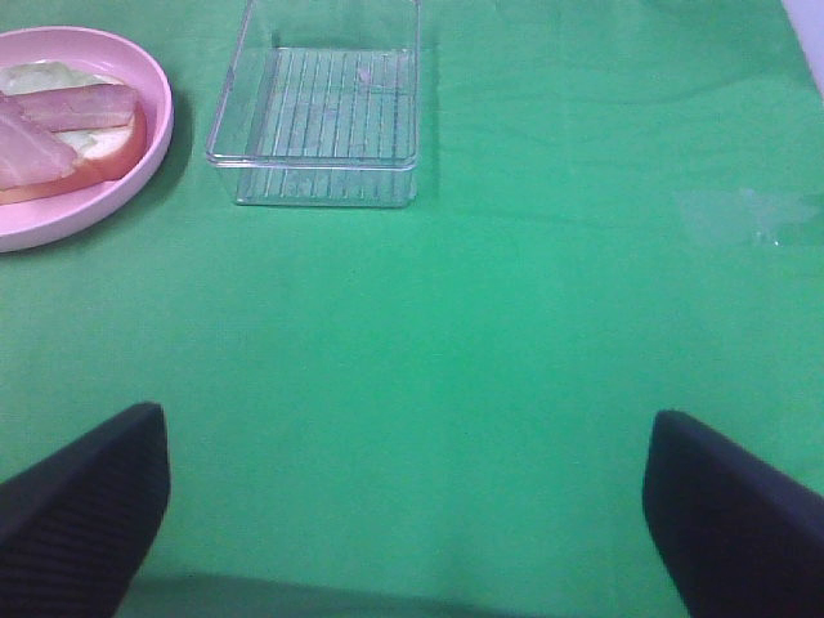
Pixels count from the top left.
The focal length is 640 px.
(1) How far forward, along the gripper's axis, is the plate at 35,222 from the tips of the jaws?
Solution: 30.6 cm
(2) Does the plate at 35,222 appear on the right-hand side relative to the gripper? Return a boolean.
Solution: false
